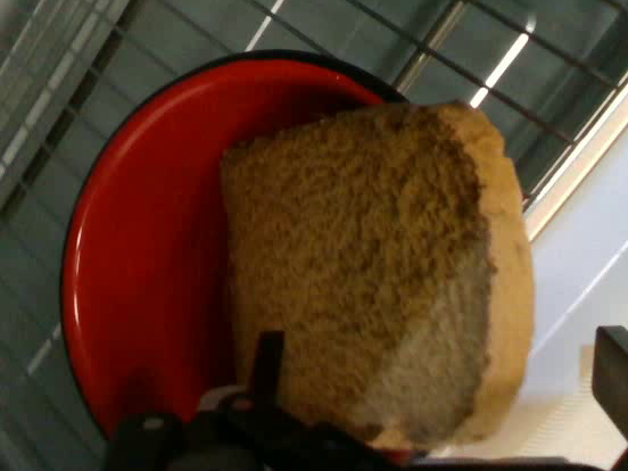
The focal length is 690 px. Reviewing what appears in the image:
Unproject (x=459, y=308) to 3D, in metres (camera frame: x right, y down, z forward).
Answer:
(0.037, 0.019, 0.175)

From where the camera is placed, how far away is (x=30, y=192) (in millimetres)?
418

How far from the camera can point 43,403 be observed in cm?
40.1

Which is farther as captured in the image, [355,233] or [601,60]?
[601,60]

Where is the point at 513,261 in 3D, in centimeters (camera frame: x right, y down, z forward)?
(5.0, 0.6, 17.3)

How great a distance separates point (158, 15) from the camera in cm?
39.5

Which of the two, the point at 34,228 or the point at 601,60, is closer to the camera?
the point at 601,60

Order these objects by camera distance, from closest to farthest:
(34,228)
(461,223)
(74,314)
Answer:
(461,223) → (74,314) → (34,228)

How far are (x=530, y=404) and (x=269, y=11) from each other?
229 mm

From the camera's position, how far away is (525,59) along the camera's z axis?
1.004ft

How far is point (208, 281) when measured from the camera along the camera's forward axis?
0.932 ft

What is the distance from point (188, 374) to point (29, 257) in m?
0.20

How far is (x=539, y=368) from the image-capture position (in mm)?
291

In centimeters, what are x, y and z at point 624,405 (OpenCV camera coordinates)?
(7.0, 3.9, 15.9)

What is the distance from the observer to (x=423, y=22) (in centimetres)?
32.9

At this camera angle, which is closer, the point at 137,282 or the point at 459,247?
the point at 459,247

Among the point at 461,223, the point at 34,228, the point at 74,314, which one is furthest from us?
the point at 34,228

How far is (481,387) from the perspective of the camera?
17.2 cm

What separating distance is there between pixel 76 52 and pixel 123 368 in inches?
9.23

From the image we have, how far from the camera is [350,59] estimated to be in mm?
343

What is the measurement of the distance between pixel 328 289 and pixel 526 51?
0.549 feet

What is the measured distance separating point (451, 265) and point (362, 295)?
30 mm
